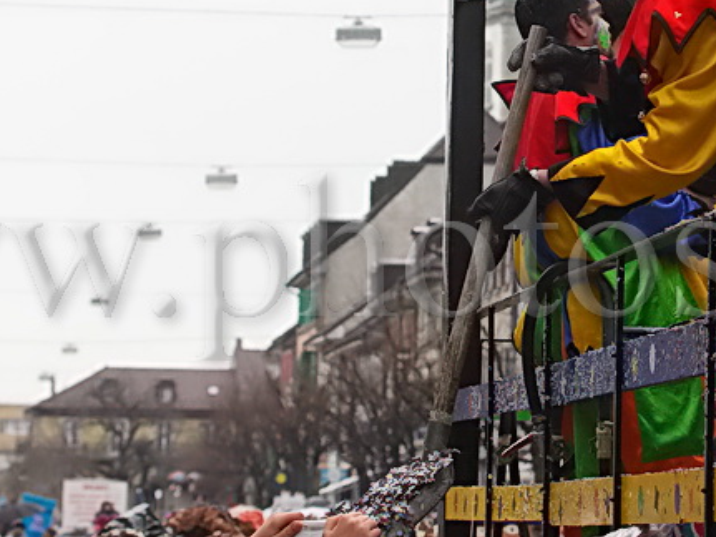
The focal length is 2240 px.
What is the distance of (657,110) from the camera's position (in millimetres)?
5358

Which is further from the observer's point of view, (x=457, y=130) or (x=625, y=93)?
(x=457, y=130)

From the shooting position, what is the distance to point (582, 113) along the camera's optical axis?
7206 mm

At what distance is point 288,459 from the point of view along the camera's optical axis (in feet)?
202

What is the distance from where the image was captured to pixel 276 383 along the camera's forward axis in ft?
226

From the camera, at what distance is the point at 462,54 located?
28.5 feet

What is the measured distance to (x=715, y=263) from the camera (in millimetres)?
5583

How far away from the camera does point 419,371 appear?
46.4m

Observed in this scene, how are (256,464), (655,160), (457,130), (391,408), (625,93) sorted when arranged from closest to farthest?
(655,160) < (625,93) < (457,130) < (391,408) < (256,464)

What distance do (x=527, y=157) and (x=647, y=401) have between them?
1314 mm

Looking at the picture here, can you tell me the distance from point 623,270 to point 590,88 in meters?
0.78

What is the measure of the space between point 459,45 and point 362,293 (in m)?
55.0

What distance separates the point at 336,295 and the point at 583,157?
71218 millimetres

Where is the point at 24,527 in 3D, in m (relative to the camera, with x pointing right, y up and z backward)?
(-6.60, -5.14, -45.53)

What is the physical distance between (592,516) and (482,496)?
166 cm

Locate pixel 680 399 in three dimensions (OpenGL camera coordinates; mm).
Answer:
(896, -367, -6212)

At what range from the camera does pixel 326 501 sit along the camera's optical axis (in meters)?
26.1

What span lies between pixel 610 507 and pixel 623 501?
0.10 m

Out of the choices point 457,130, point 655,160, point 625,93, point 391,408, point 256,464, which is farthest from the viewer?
point 256,464

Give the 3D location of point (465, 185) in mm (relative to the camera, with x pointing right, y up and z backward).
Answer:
(420, 323, -8733)

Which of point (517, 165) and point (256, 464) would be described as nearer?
point (517, 165)

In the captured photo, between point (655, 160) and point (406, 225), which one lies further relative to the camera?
point (406, 225)

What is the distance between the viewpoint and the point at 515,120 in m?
7.26
